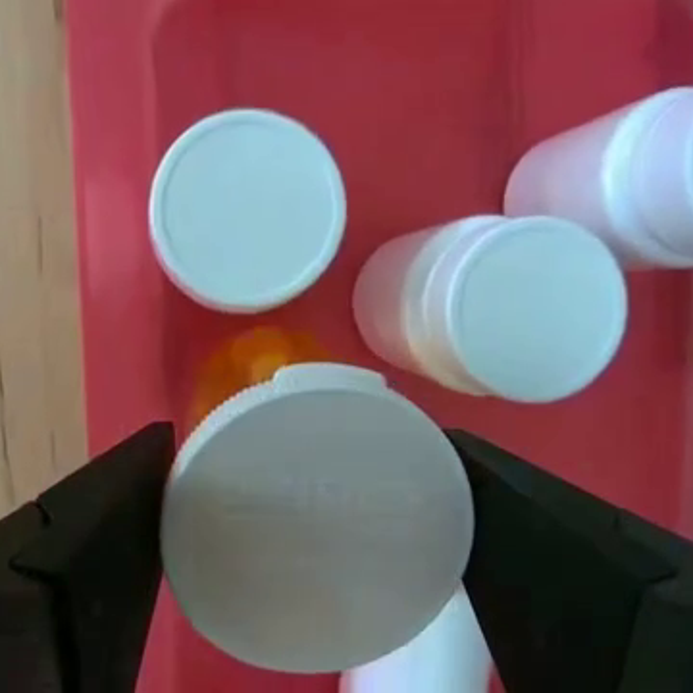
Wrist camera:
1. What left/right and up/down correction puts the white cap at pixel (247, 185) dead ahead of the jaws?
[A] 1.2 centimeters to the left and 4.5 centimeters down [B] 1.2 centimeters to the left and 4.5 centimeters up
B
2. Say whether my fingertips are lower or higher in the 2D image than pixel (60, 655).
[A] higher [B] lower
A
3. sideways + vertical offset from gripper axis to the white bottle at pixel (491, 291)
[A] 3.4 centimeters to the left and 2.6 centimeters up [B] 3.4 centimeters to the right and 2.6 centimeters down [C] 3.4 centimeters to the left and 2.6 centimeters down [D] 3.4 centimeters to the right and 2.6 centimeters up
D
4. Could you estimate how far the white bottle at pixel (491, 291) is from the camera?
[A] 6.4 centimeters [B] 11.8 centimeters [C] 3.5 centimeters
B
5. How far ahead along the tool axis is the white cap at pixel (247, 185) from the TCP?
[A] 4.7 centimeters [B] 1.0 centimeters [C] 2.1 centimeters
C
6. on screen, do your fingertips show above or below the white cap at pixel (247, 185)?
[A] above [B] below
B
